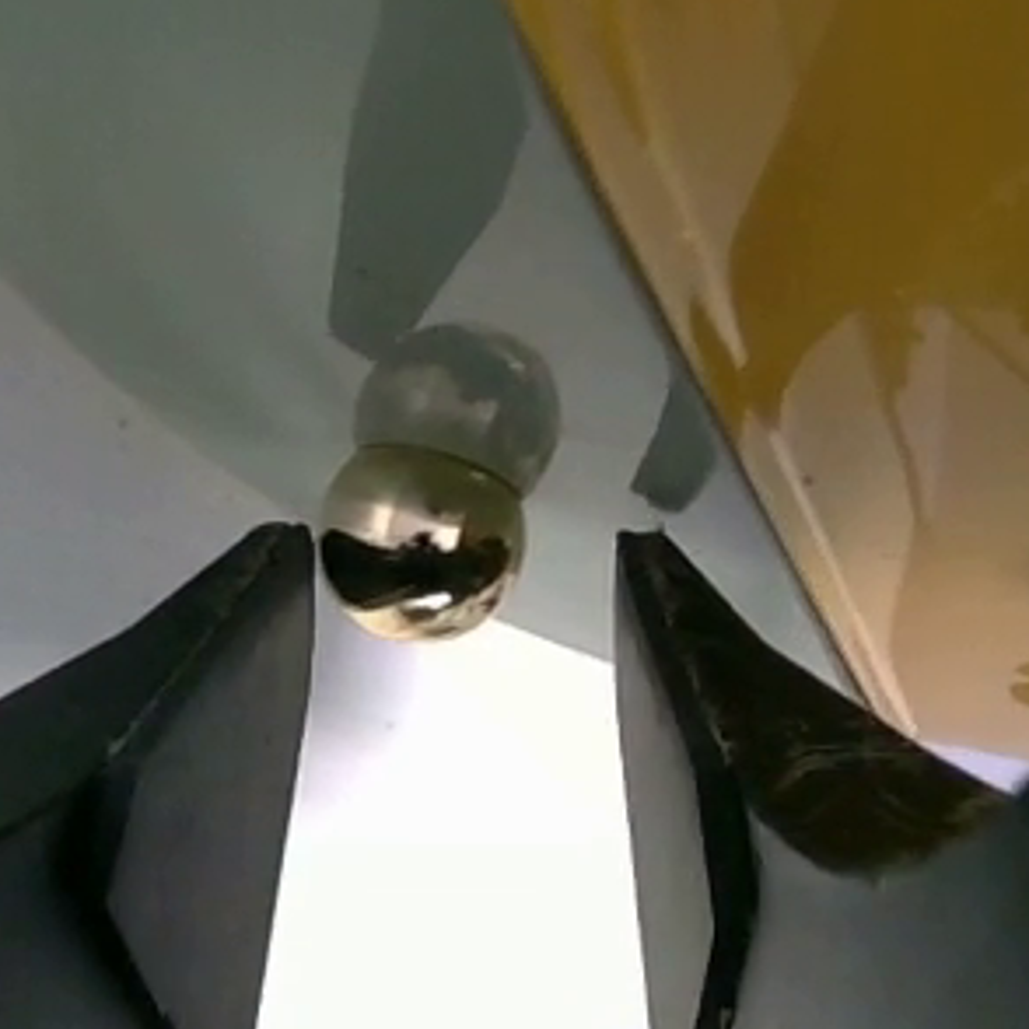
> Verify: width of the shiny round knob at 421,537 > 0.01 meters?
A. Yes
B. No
A
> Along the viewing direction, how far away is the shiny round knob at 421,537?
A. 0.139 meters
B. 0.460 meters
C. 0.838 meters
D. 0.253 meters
A
